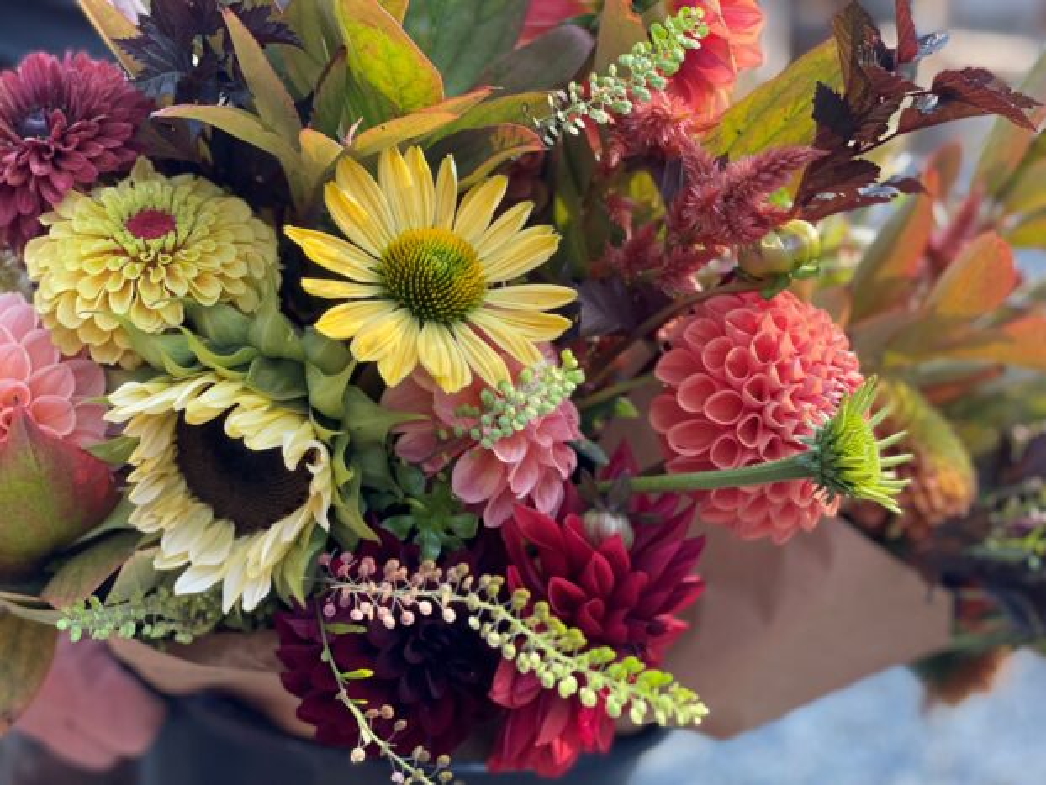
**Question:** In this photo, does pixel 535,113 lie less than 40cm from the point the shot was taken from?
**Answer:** No.

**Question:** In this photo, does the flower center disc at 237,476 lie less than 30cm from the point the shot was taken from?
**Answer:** No.

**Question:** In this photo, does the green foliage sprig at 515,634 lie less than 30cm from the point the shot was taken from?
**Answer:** No.

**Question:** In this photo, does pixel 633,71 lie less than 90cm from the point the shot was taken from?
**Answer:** Yes.

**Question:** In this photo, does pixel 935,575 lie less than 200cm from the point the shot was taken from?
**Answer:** Yes.

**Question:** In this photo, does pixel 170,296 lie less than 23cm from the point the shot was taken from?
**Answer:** No.

